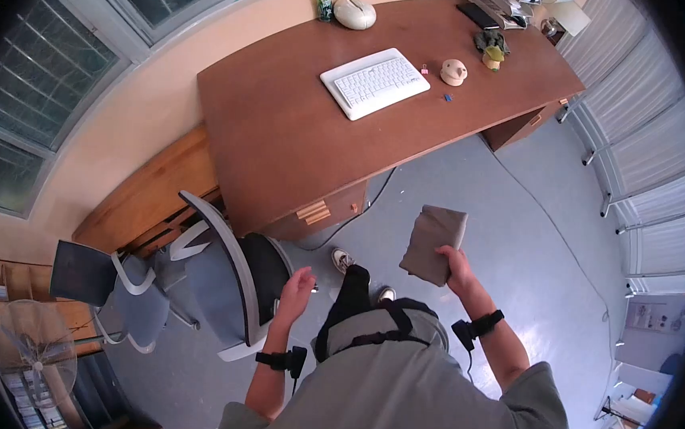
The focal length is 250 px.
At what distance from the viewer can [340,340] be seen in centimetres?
47.5

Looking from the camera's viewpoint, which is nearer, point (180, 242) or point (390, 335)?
point (390, 335)

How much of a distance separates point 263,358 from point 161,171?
1142 mm

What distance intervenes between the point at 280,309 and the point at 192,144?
42.57 inches

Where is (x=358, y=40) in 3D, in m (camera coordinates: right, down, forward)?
(0.070, -0.695, 0.802)

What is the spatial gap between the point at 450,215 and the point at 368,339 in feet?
1.079

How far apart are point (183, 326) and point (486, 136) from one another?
2600mm

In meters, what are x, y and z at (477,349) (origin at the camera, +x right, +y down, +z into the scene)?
(0.277, 0.272, 0.388)

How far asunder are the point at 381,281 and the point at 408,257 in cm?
86.4

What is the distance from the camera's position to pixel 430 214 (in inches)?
22.67

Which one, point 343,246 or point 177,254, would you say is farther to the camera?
point 343,246

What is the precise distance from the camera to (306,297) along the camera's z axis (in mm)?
496

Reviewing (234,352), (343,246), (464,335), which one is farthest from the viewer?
(343,246)

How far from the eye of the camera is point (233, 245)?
0.533 meters

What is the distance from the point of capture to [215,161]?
0.790 m

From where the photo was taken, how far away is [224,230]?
54.3 cm

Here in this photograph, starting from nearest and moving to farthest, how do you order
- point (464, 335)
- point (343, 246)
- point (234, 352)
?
point (464, 335), point (234, 352), point (343, 246)

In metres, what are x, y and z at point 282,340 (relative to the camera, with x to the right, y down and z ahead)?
(-0.120, 0.256, 0.440)

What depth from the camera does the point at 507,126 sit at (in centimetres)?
132.0

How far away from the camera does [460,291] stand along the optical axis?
17.37 inches

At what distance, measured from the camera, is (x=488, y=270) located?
128.6 cm

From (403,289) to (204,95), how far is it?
1.418 metres
